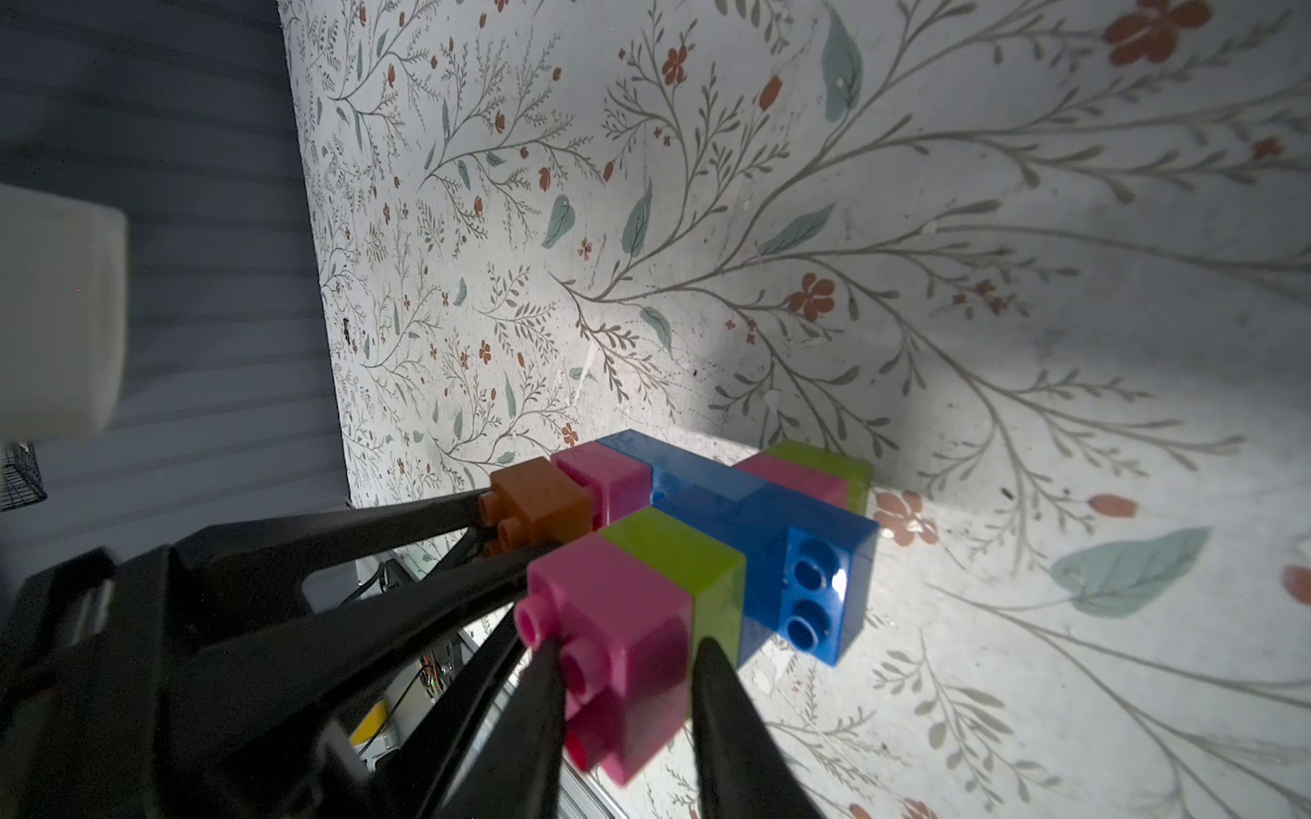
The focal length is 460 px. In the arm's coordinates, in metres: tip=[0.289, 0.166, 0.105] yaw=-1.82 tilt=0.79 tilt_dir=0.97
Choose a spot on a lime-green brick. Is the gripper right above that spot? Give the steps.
Lime-green brick: pixel (703, 564)
Spot straight below the gripper: (639, 662)
Error right in the picture: about 0.003 m
Error up in the picture: about 0.015 m
Picture right, in the arm's axes = (cos(yaw), sin(yaw)) = (cos(-1.82), sin(-1.82)) = (-0.247, -0.969)
Picture up, in the arm's axes = (-sin(yaw), cos(yaw)) = (0.969, -0.247)
Move = error right * picture right + error up * picture up = 0.003 * (-0.247, -0.969) + 0.015 * (0.969, -0.247) = (0.014, -0.007) m
New position = tip + move = (0.289, 0.166) + (0.014, -0.007) = (0.303, 0.159) m
Length of the move = sqrt(0.014^2 + (-0.007)^2) = 0.016 m
Lined up (within 0.02 m)? 0.016 < 0.02, so yes
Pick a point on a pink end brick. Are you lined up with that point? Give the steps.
Pink end brick: pixel (616, 612)
Spot straight below the gripper: (639, 662)
Error right in the picture: about 0.000 m
Error up in the picture: about 0.015 m
Picture right, in the arm's axes = (cos(yaw), sin(yaw)) = (cos(-1.82), sin(-1.82)) = (-0.247, -0.969)
Picture up, in the arm's axes = (-sin(yaw), cos(yaw)) = (0.969, -0.247)
Move = error right * picture right + error up * picture up = 0.000 * (-0.247, -0.969) + 0.015 * (0.969, -0.247) = (0.015, -0.004) m
New position = tip + move = (0.289, 0.166) + (0.015, -0.004) = (0.304, 0.162) m
Length of the move = sqrt(0.015^2 + (-0.004)^2) = 0.016 m
Lined up (within 0.02 m)? 0.016 < 0.02, so yes
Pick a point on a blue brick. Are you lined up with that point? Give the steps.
Blue brick: pixel (680, 470)
Spot straight below the gripper: (639, 662)
Error right in the picture: about -0.029 m (as if seen from straight overhead; perspective puts the point's pixel right of the landing spot)
Error up in the picture: about 0.018 m
Picture right, in the arm's axes = (cos(yaw), sin(yaw)) = (cos(-1.82), sin(-1.82)) = (-0.247, -0.969)
Picture up, in the arm's axes = (-sin(yaw), cos(yaw)) = (0.969, -0.247)
Move = error right * picture right + error up * picture up = -0.029 * (-0.247, -0.969) + 0.018 * (0.969, -0.247) = (0.025, 0.024) m
New position = tip + move = (0.289, 0.166) + (0.025, 0.024) = (0.314, 0.190) m
Length of the move = sqrt(0.025^2 + 0.024^2) = 0.035 m
Lined up (within 0.02 m)? 0.035 >= 0.02, so no
